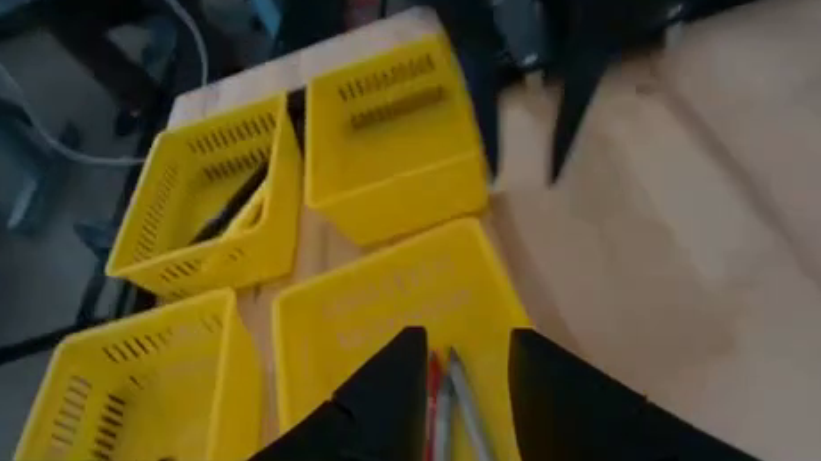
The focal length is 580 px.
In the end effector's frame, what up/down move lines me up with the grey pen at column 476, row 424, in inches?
down 4.4

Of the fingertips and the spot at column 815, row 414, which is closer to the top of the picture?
the fingertips

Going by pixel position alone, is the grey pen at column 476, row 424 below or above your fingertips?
below

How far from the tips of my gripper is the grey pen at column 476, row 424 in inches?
6.8

